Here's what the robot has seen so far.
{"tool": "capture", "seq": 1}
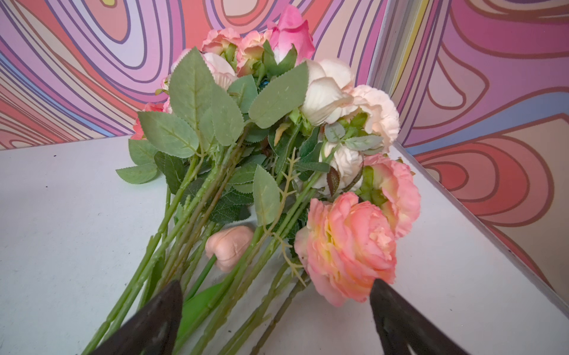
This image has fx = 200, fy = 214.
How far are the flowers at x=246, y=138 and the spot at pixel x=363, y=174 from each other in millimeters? 107 mm
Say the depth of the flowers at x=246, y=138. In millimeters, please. 182 mm
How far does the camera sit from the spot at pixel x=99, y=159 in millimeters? 321 mm
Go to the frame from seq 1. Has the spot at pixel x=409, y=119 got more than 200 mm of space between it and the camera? Yep
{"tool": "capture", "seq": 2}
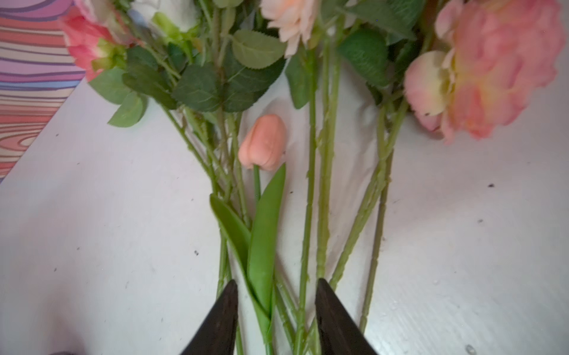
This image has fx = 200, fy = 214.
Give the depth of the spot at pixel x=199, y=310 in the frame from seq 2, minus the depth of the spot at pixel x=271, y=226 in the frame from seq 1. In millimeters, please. 40 mm
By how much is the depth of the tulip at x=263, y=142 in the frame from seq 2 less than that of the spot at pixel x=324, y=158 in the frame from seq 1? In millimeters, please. 27 mm
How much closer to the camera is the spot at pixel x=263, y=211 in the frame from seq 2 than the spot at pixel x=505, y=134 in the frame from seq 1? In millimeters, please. 77 mm
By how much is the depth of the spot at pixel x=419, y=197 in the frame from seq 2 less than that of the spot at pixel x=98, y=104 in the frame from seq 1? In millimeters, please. 234 mm
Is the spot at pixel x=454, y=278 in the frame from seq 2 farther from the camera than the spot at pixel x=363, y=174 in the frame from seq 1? Nope
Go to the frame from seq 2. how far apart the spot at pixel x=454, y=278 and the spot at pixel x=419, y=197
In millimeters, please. 49 mm
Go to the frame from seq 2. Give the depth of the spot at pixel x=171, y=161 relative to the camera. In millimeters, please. 223 mm
